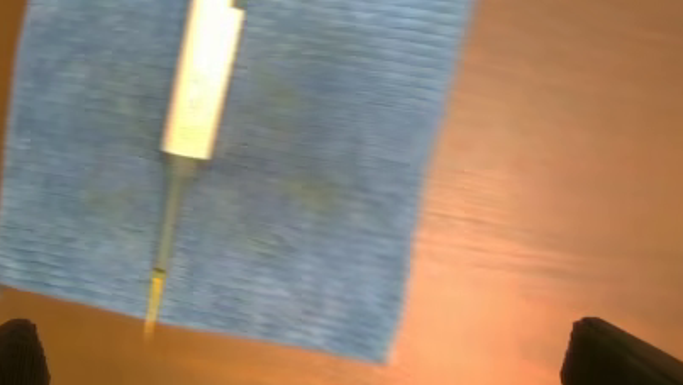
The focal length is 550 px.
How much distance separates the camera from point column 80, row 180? 36.6cm
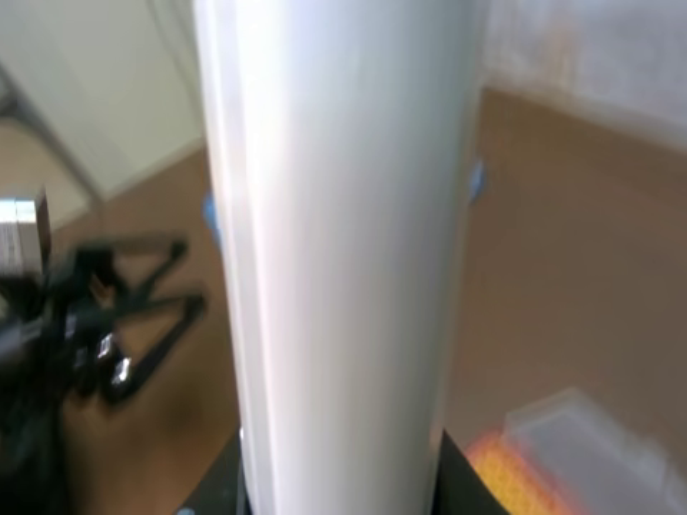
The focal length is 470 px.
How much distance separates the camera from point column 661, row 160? 53.0cm
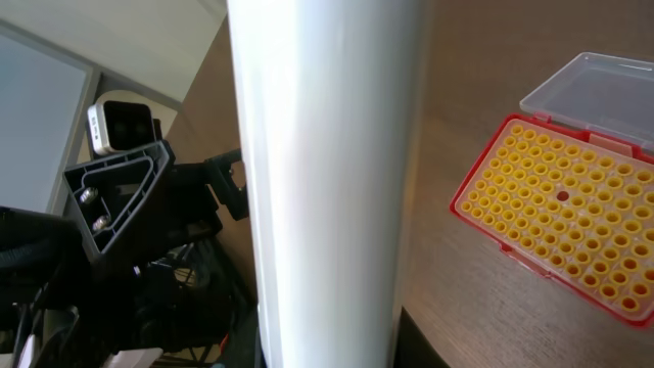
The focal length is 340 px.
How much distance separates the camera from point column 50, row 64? 116.5cm
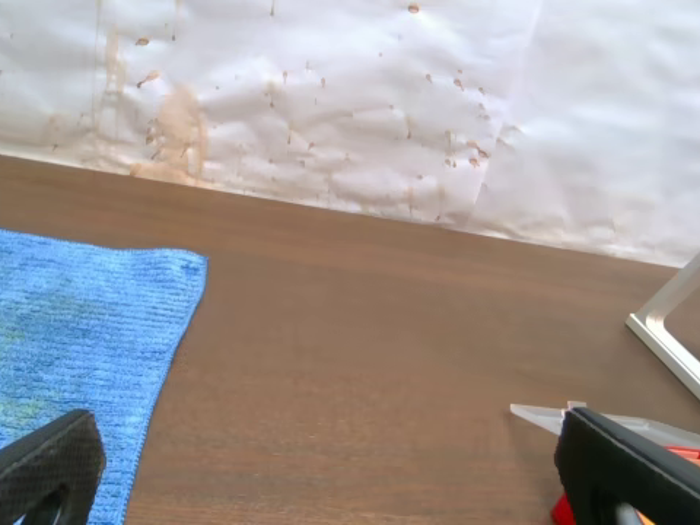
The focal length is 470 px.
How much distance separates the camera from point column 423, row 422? 33.7cm
